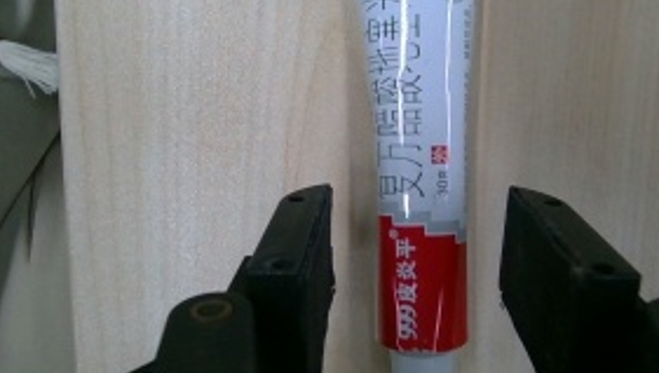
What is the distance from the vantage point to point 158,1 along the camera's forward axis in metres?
0.126

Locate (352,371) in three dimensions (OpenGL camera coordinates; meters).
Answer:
(0.006, -0.049, -0.135)

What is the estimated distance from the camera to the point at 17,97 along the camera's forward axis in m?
0.208

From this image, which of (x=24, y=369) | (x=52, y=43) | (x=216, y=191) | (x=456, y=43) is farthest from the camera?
(x=24, y=369)

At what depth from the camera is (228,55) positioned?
12.7 centimetres

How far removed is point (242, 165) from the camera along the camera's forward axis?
0.427 ft

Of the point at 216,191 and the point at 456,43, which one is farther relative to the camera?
the point at 216,191

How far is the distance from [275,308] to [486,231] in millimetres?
73

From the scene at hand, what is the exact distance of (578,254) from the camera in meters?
0.070

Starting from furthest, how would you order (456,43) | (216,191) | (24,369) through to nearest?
(24,369), (216,191), (456,43)

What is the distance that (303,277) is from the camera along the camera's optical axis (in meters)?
0.074

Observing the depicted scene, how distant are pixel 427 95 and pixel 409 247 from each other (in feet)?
0.109

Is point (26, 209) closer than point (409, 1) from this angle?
No

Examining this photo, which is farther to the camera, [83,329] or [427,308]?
[83,329]

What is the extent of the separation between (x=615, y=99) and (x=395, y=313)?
7.5cm

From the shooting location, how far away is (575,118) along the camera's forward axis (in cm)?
12.2

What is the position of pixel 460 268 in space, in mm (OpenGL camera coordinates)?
(29, -18, -111)

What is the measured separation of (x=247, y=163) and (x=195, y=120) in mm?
16

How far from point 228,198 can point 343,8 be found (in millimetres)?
55

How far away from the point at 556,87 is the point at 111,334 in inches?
5.16

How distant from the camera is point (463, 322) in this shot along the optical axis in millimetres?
113

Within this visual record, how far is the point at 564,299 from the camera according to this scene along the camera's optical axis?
6.9 centimetres

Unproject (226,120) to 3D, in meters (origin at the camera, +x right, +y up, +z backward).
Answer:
(-0.025, 0.016, -0.129)
